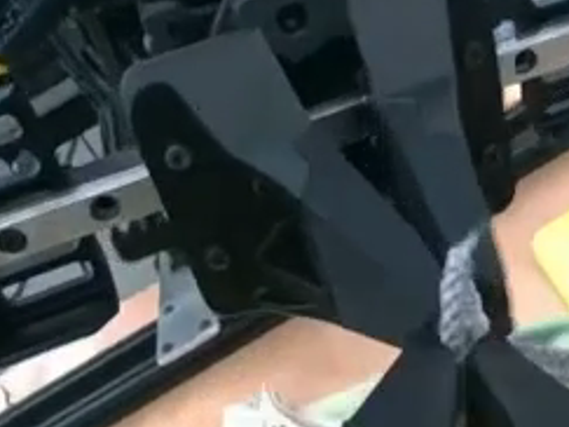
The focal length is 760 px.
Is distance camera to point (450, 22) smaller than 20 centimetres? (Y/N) Y
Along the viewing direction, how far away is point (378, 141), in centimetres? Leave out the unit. 15.1
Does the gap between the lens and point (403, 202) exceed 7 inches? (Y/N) N
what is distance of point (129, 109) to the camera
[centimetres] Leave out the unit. 15.1
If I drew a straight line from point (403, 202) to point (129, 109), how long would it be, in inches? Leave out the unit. 2.2
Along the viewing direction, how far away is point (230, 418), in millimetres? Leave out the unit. 437
